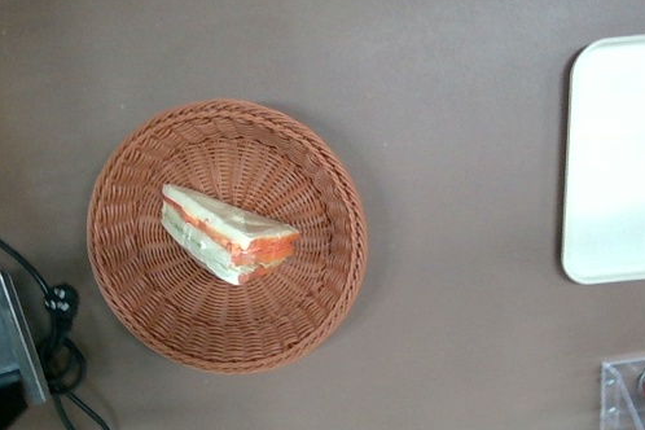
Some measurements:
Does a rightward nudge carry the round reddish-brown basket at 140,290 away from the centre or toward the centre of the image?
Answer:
toward the centre
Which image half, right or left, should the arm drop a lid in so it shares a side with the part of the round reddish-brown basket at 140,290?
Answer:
left
